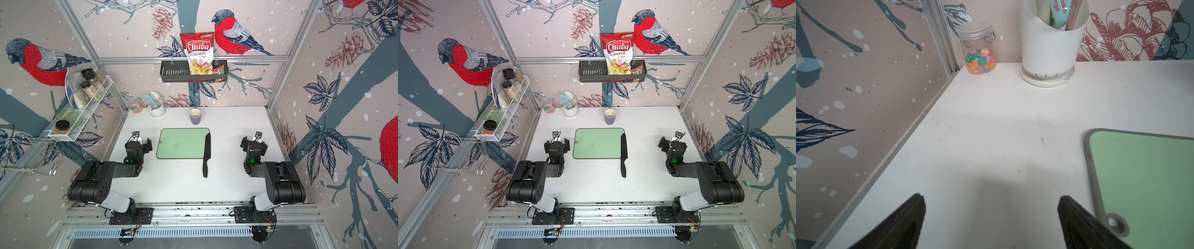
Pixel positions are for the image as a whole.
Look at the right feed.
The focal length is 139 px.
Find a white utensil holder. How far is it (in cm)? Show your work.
Location: (1052, 42)
Opposite edges: (1021, 43), (1080, 43)
Apparent span = 1080 - 1021 = 59 px
True span ≈ 11.0 cm
Distance from the camera = focal length · true span / apparent span = 139 · 11.0 / 59 = 25.9 cm
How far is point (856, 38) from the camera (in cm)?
24.0
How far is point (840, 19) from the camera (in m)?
0.221
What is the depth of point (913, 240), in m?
0.083
